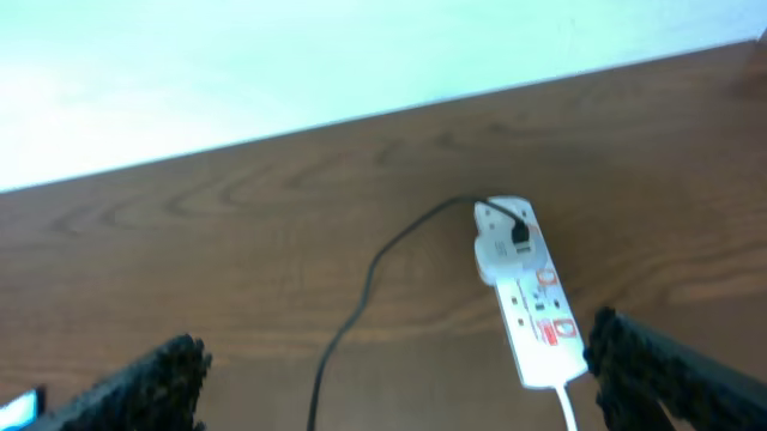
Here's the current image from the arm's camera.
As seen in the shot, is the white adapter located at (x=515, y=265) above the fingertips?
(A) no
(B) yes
(B) yes
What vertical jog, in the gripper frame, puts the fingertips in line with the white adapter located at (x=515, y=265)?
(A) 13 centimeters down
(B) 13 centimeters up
(A) 13 centimeters down
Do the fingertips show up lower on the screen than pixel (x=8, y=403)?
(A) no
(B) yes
(A) no
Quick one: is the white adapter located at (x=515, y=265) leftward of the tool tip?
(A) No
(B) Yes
(A) No
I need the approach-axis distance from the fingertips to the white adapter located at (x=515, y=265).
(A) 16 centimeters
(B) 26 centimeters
(B) 26 centimeters
